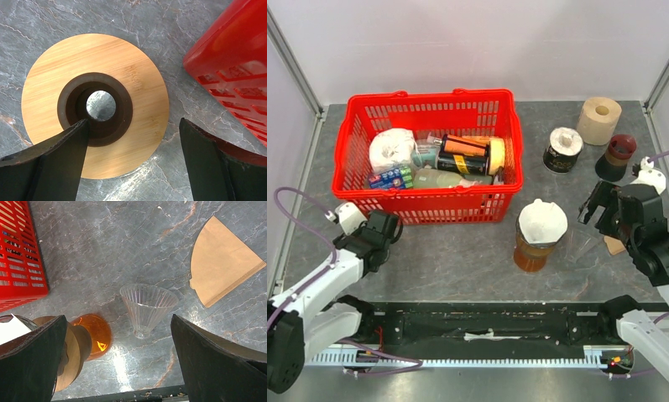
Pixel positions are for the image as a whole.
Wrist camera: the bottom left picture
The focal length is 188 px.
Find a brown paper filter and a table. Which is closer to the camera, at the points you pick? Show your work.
Brown paper filter: pixel (221, 260), depth ≈ 31.5 cm
Table: pixel (111, 245), depth ≈ 37.4 cm
Depths: 31.5 < 37.4
Answer: brown paper filter
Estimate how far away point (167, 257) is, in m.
0.343
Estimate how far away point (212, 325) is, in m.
0.320
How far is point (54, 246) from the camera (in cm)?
41.1
